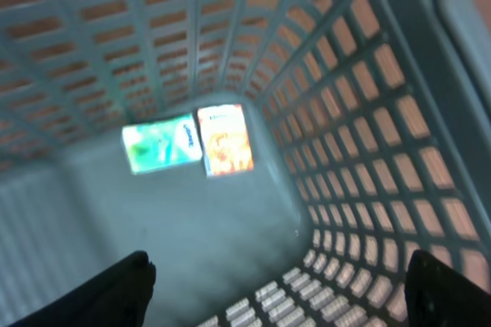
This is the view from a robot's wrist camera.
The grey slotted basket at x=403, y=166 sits 210mm from the camera.
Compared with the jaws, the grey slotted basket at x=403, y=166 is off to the right.
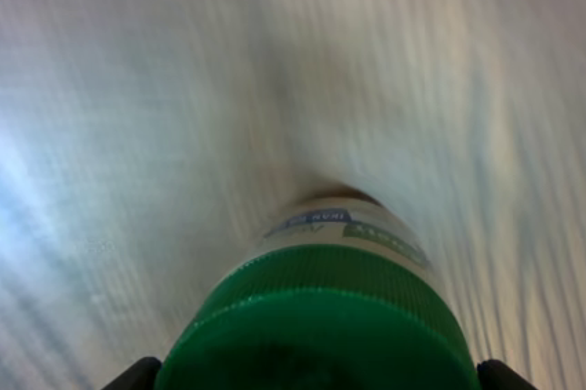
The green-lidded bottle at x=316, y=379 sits 73mm from the camera.
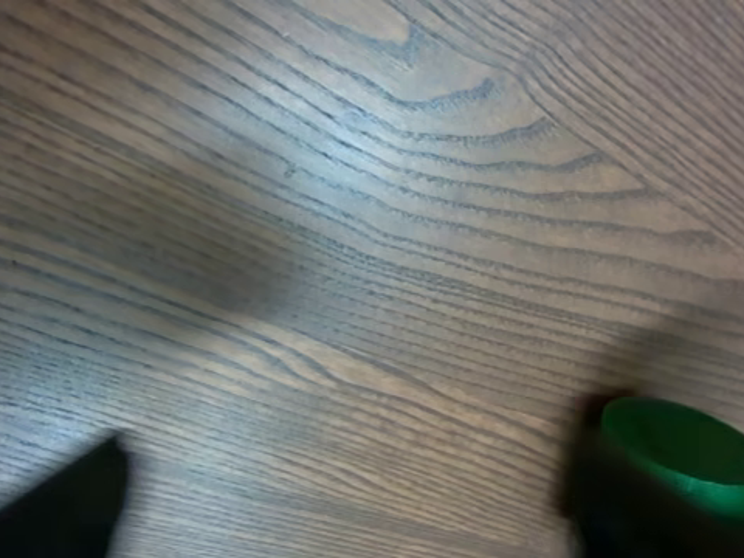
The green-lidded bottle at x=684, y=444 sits 227mm from the camera.
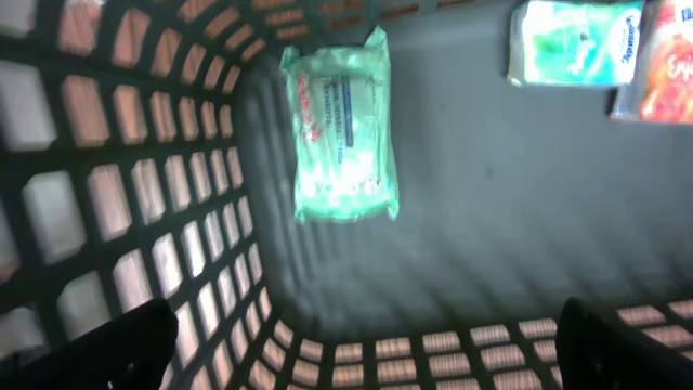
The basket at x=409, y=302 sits 283mm from the camera.
